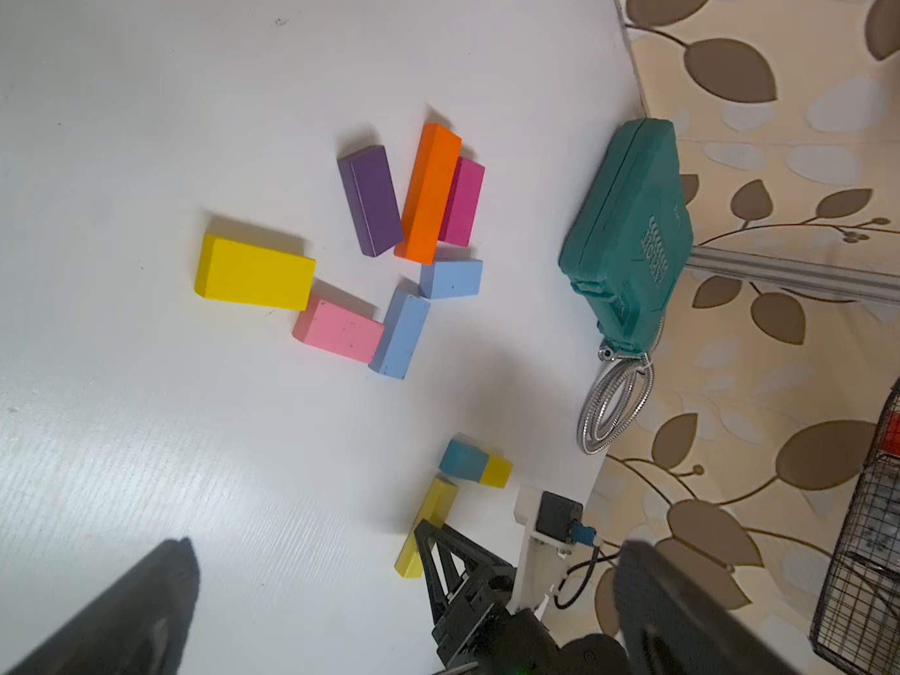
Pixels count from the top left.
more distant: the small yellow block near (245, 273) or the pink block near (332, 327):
The pink block
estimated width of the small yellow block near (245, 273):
0.03 m
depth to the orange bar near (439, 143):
0.30 m
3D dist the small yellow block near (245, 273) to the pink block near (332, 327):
0.07 m
